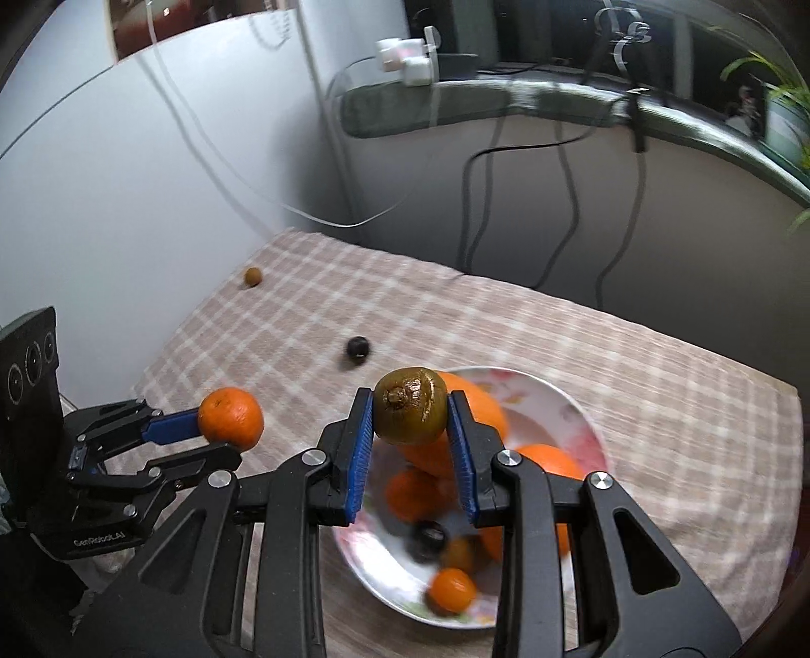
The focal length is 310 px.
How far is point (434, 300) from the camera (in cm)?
32.3
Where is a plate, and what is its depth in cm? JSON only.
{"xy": [541, 414], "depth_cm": 19.7}
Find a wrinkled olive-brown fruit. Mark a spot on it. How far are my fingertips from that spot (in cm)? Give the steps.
Where the fingertips would meet: at (410, 405), depth ≈ 12.9 cm
Wrinkled olive-brown fruit: at (409, 407), depth ≈ 10.7 cm
Forward = object depth − fingertip depth = 10.7 − 12.9 = -2.2 cm
Right of the fingertips ≈ -0.1 cm
Down from the fingertips ≈ -0.6 cm
Total distance = √(forward² + right² + down²) = √((-2.2)² + (-0.1)² + (-0.6)²) = 2.3 cm
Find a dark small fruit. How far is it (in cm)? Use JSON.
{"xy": [429, 538], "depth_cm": 15.2}
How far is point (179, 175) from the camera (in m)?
0.31
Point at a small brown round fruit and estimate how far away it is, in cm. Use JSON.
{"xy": [251, 275], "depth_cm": 39.4}
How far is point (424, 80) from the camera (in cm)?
31.9
